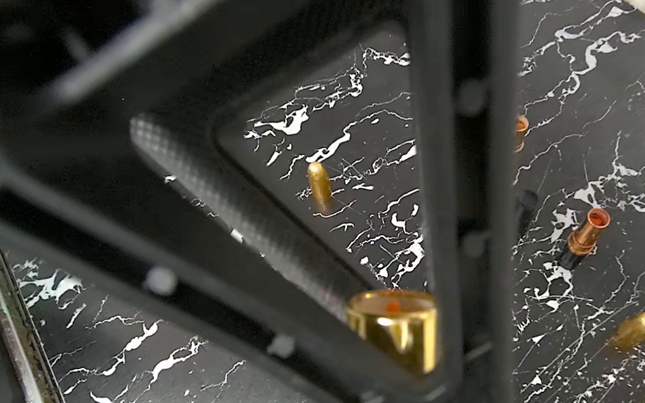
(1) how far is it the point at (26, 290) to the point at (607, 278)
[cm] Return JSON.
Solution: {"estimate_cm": 51.6}
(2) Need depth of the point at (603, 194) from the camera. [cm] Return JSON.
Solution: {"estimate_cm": 36.0}
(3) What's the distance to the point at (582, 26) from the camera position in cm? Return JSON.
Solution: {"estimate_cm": 47.9}
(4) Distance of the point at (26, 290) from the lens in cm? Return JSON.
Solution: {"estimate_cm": 41.8}
